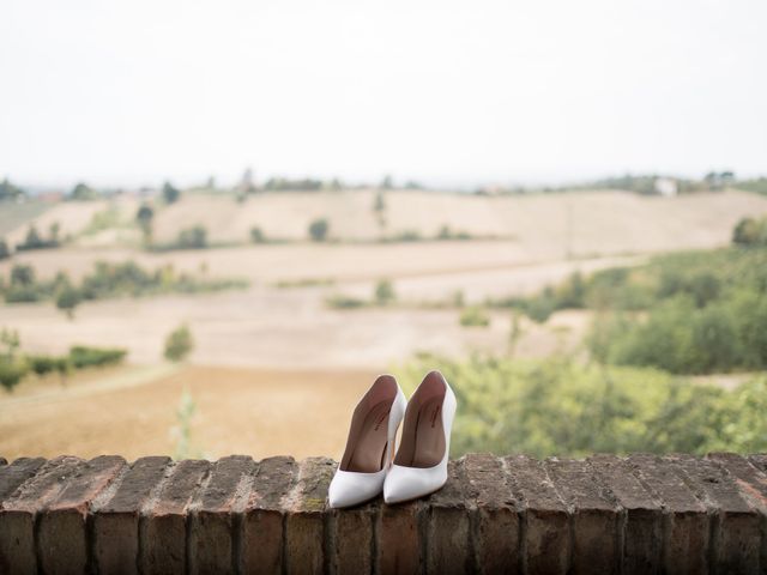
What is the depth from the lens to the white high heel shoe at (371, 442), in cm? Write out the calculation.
Edges: (391, 375), (348, 508)
Physical size across the line of sight ~ 25.5 cm
Size in pixels = sqrt((391 - 348)**2 + (508 - 375)**2) = 140 px
Focal length ~ 810 px
Depth = focal length * physical size / size in pixels = 810 * 25.5 / 140 = 147.5 cm
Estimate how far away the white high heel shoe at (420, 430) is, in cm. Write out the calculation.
Edges: (438, 372), (398, 503)
Physical size across the line of sight ~ 24.8 cm
Size in pixels = sqrt((438 - 398)**2 + (503 - 372)**2) = 137 px
Depth = focal length * physical size / size in pixels = 810 * 24.8 / 137 = 146.6 cm
